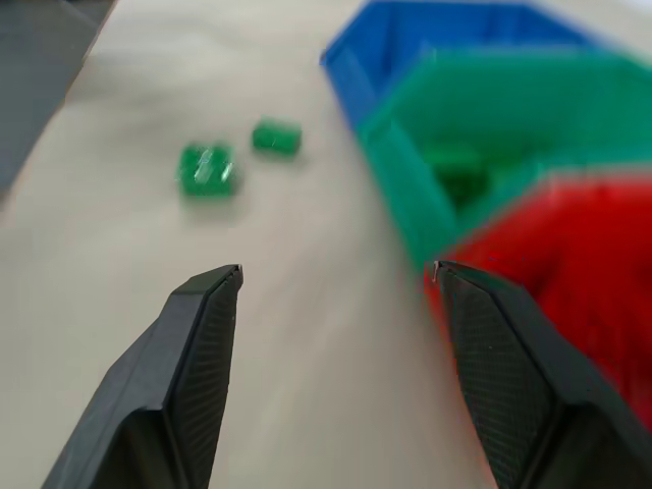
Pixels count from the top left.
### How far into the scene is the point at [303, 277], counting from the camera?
Roughly 21.7 centimetres.

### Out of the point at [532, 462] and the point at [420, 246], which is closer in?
The point at [532, 462].

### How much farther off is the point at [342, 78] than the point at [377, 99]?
Roughly 5.1 centimetres.

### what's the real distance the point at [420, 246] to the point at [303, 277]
Roughly 6.6 centimetres.

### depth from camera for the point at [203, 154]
Roughly 24.5 centimetres.

